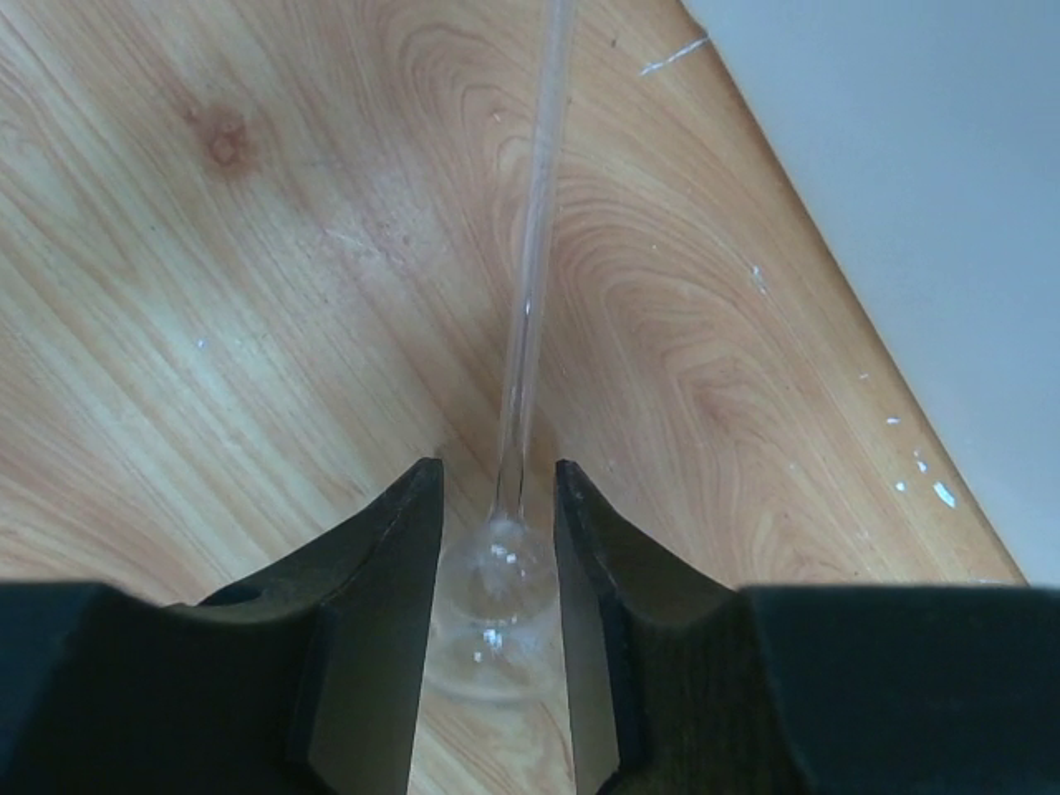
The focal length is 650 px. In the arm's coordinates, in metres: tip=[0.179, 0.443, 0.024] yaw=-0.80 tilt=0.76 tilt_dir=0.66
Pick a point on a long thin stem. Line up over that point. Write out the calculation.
Long thin stem: pixel (527, 310)
Spot straight below the gripper: (495, 471)
Error right in the image ≈ 0.008 m
Error up in the image ≈ 0.038 m
Image right, in the arm's axes = (cos(yaw), sin(yaw)) = (cos(-0.80), sin(-0.80)) = (0.697, -0.717)
Image up, in the arm's axes = (-sin(yaw), cos(yaw)) = (0.717, 0.697)
Move = error right × image right + error up × image up = 0.008 × (0.697, -0.717) + 0.038 × (0.717, 0.697) = (0.033, 0.021) m
Target = tip + move = (0.179, 0.443) + (0.033, 0.021) = (0.212, 0.464) m
Distance to move = √(0.033² + 0.021²) = 0.039 m
Lined up before the move (within 0.02 m)? 0.039 ≥ 0.02, so no
